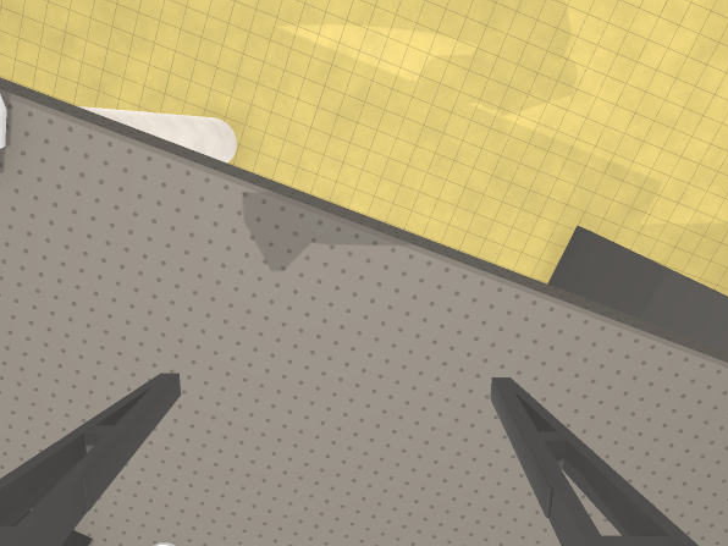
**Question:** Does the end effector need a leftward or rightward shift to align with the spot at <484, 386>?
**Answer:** right

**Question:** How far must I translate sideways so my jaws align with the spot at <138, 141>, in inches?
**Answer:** left by 3.5 in

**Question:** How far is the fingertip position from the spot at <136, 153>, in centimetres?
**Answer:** 13.6 cm

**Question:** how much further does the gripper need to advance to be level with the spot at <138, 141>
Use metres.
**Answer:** 0.083 m

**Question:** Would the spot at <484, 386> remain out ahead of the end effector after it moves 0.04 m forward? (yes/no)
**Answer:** yes

